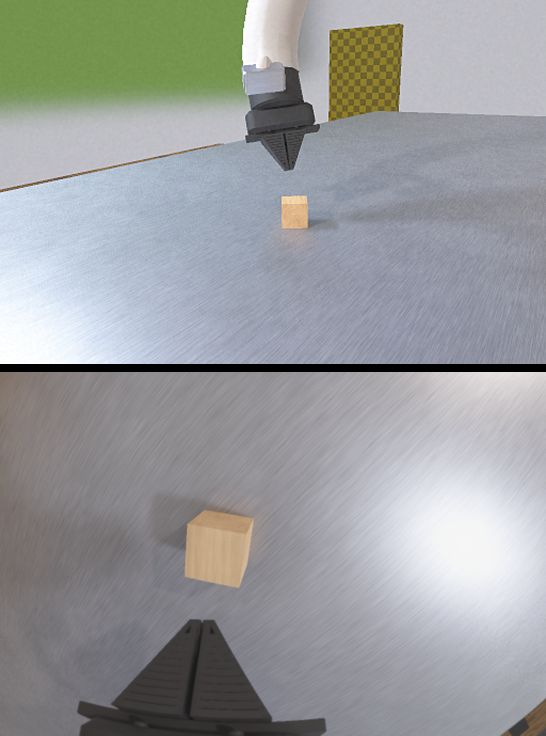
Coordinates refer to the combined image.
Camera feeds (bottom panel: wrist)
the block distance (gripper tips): 4 centimetres
